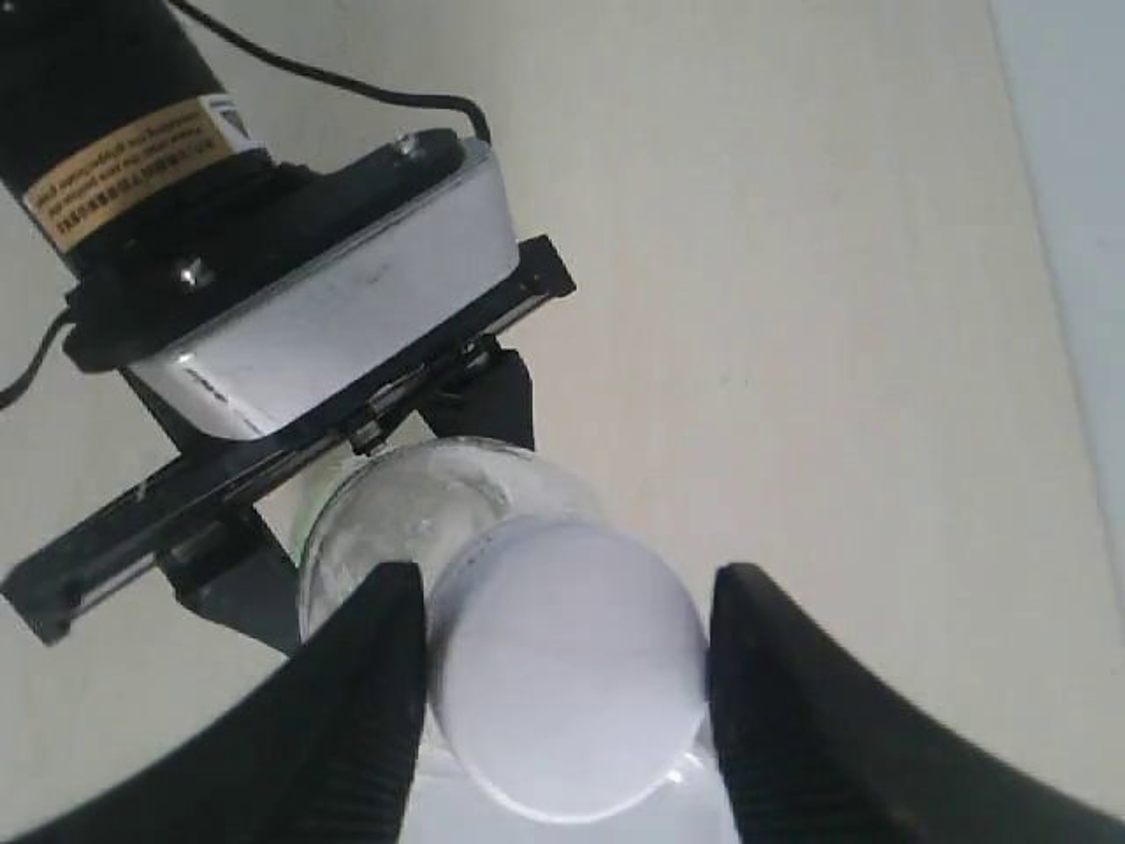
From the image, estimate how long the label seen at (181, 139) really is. about 5.1 centimetres
